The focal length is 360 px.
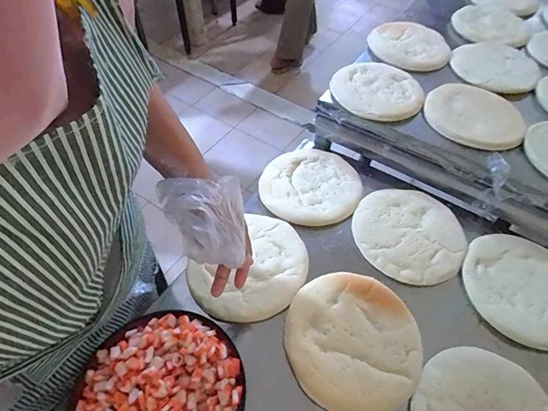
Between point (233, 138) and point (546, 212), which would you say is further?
point (233, 138)

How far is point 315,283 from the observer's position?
0.59 metres

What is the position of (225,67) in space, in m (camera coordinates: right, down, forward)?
(-0.316, -0.889, 2.335)

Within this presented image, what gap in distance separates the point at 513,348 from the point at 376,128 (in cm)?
44.9

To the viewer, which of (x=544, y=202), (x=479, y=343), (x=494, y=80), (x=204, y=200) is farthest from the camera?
(x=494, y=80)

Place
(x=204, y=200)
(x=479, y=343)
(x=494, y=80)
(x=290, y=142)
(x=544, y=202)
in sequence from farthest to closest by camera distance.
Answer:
(x=290, y=142)
(x=494, y=80)
(x=544, y=202)
(x=479, y=343)
(x=204, y=200)

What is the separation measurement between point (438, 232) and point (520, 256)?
151 millimetres

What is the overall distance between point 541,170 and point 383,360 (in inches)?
19.17

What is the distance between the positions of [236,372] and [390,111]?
54.1 cm

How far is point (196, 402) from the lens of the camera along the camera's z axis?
1.526 feet

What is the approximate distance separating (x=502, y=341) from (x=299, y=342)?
0.32m

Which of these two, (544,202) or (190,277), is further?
(544,202)

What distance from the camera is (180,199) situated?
1.308 feet

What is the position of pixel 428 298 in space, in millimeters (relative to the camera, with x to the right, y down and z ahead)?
(252, 153, 592)

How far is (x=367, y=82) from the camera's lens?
0.81m

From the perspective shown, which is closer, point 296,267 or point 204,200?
point 204,200

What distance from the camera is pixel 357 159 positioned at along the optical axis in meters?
0.79

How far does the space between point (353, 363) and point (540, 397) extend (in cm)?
26.3

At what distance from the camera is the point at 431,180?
72.8 cm

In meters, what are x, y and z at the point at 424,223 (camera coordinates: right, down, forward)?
(0.276, 0.034, 0.664)

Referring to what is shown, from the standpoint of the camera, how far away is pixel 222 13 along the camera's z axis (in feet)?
7.92

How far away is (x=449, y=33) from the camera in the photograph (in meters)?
1.05

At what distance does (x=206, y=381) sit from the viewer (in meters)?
0.47
